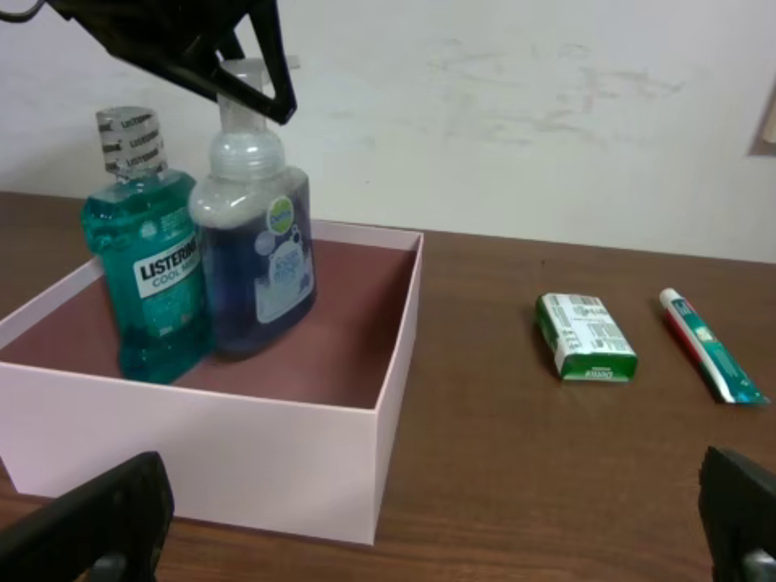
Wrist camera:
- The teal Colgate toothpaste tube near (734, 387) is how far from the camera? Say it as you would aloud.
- fifteen inches
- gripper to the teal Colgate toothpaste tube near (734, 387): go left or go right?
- right
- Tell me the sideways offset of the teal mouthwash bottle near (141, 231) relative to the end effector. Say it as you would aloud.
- left: six inches
